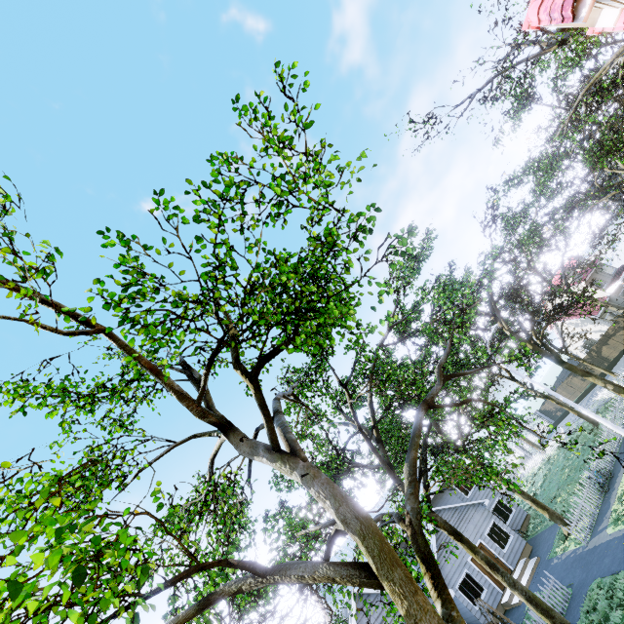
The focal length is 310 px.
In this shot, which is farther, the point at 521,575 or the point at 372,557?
the point at 521,575

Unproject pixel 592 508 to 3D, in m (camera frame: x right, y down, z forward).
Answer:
(14.71, 10.31, 16.38)

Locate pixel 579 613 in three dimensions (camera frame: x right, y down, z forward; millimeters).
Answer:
(10696, 12060, 12469)

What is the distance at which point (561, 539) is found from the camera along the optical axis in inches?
696

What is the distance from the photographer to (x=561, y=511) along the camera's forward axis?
20.4 meters

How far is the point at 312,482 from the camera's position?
202 inches

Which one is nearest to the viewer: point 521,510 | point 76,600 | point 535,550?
point 76,600

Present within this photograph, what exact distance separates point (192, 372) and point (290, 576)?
4665 millimetres

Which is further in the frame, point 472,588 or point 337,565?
point 472,588

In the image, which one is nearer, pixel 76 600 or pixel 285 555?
pixel 76 600

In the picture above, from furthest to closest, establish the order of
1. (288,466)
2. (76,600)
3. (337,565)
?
(288,466)
(337,565)
(76,600)

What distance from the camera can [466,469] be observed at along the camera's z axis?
1171 cm

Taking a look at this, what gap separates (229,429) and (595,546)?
1885 cm

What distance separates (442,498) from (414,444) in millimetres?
25089

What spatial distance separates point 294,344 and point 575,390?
1908 inches

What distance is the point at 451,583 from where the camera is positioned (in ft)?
63.3

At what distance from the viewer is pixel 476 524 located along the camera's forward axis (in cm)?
2169

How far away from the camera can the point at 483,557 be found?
1261 cm

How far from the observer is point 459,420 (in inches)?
816

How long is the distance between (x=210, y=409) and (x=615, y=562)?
1743 cm

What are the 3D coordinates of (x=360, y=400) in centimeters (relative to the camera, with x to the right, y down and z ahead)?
(434, 793, 2805)

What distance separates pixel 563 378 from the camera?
160 ft

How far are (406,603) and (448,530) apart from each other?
38.3 ft
